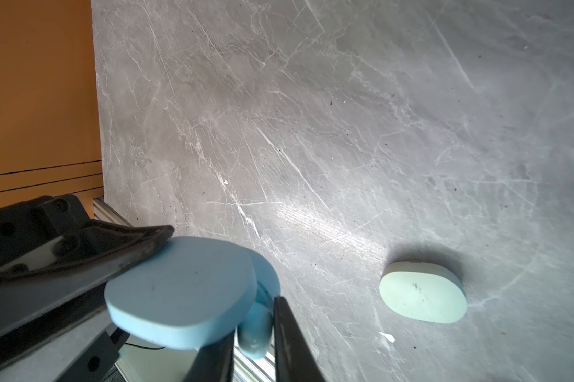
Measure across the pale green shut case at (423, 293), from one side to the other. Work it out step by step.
True size ≈ 4.5 cm
Opposite edges: (419, 319), (429, 262)
Size in the image = √((429 − 419)² + (319 − 262)²) = 58 px
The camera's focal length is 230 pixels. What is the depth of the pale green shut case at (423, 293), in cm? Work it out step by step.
Depth = focal length × true size ÷ size in the image = 230 × 4.5 ÷ 58 = 17.8 cm
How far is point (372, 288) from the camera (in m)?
0.237
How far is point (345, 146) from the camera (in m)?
0.226
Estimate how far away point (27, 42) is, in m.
0.449
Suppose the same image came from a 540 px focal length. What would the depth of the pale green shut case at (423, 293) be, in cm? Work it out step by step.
Depth = focal length × true size ÷ size in the image = 540 × 4.5 ÷ 58 = 41.9 cm
